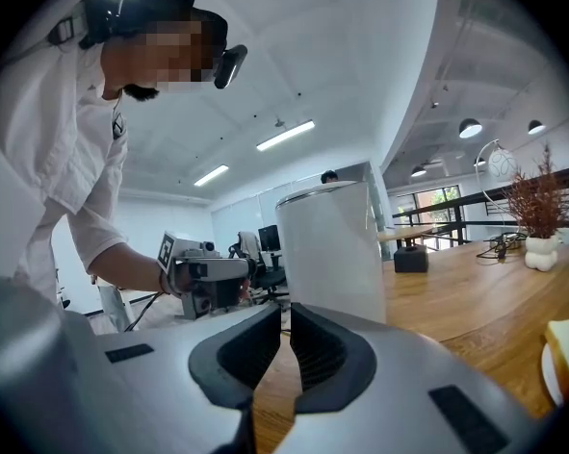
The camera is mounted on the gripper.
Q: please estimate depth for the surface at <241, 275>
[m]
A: ~0.18 m.
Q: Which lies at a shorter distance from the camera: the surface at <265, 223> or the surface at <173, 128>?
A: The surface at <173, 128>.
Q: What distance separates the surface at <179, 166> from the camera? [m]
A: ~3.78 m.
